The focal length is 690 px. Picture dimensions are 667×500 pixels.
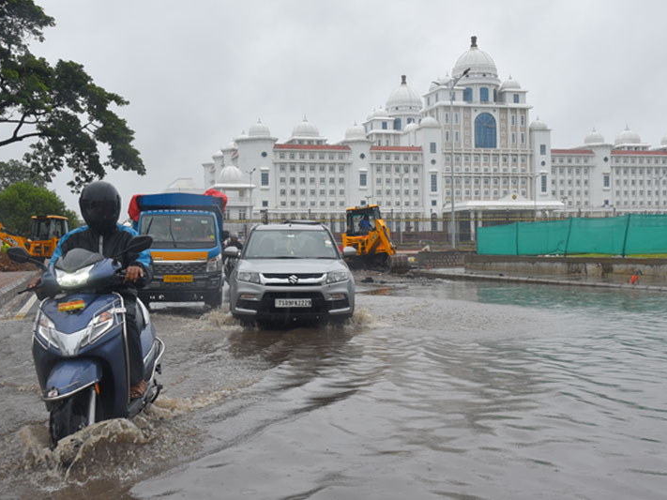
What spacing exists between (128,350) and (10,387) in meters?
2.84

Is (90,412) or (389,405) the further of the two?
(389,405)

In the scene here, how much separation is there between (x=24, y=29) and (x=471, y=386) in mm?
20939

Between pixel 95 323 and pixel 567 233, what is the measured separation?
24438 mm

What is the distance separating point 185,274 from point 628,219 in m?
15.7

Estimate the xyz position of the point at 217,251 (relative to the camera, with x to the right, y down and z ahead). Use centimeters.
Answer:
(-236, 4, 1402)

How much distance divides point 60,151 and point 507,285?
15.7 metres

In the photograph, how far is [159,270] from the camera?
1329 centimetres

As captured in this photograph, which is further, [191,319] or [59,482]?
[191,319]

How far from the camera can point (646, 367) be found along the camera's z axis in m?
7.00

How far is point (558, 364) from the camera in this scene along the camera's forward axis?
23.6ft

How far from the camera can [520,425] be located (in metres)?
4.82

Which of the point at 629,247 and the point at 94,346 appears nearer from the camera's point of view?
the point at 94,346

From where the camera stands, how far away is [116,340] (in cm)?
419

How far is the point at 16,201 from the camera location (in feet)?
237

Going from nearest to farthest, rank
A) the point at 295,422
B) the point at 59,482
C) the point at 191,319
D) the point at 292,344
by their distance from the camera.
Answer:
1. the point at 59,482
2. the point at 295,422
3. the point at 292,344
4. the point at 191,319

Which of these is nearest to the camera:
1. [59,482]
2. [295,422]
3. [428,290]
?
[59,482]

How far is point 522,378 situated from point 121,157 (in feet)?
69.6

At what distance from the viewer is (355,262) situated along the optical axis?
3219 centimetres

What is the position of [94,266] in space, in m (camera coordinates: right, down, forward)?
(-1.46, 0.10, 4.22)

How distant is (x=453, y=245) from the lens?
44.4 metres

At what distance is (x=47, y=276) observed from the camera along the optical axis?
14.1 ft

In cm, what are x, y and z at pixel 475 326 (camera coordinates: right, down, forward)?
(218, 119, 1068)
